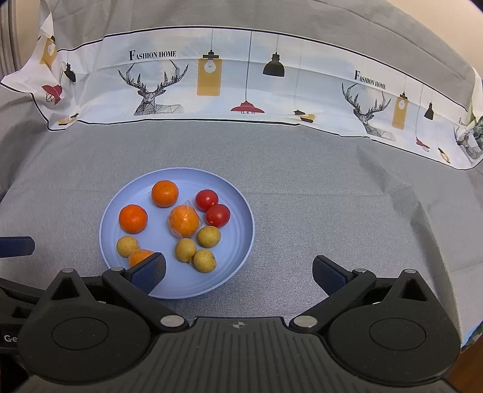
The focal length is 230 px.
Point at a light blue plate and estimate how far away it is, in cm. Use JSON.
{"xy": [183, 281], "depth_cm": 24.8}
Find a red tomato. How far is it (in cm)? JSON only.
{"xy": [219, 214], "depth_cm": 29.4}
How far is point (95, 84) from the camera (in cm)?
48.6
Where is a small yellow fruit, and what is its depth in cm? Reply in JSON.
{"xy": [126, 245], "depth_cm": 24.9}
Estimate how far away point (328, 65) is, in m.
0.515
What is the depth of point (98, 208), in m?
0.301
